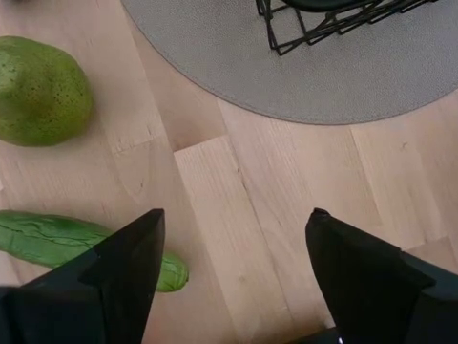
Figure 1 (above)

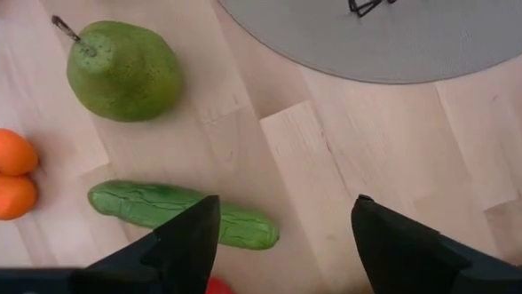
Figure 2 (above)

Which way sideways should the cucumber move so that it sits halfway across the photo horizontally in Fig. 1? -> Right
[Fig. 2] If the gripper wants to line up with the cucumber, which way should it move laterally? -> Left
